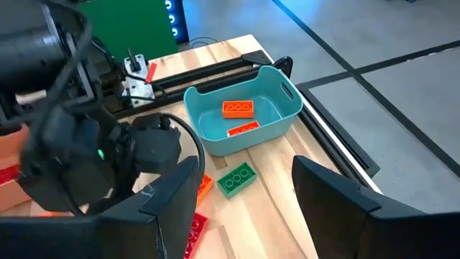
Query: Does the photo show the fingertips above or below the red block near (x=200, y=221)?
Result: Above.
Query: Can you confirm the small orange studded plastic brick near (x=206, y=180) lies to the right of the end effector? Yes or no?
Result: No.
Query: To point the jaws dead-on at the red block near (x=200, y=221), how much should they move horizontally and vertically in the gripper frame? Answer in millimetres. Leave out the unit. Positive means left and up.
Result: +56, -209
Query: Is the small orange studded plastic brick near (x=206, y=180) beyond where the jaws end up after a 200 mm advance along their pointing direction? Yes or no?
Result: Yes.
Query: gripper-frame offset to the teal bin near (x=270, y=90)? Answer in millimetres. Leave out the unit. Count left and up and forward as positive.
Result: -80, -50, +420
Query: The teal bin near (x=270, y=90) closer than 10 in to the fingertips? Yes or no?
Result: No.
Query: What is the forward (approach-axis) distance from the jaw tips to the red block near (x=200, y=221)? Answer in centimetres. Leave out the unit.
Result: 19.3
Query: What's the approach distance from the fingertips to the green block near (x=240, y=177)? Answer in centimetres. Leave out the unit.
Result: 25.2
